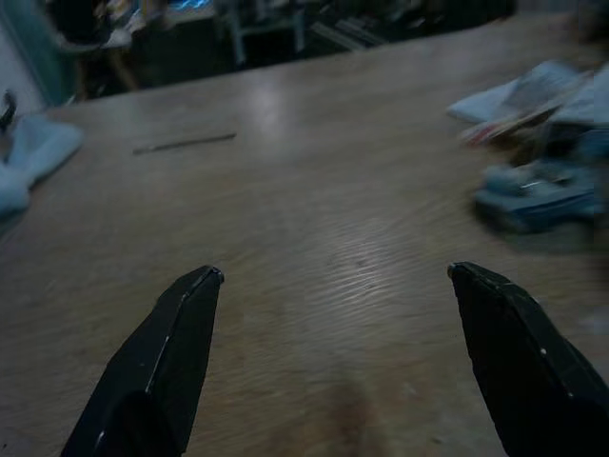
How far does the camera sit from the point at 312,318?
(A) 380 mm
(B) 177 mm
B
How far does the point at 540,236 lie from the point of view of this shot?
(A) 139 mm
(B) 207 mm
(C) 308 mm
B
Estimate depth: the point at 234,305.
(A) 188 mm
(B) 293 mm
A
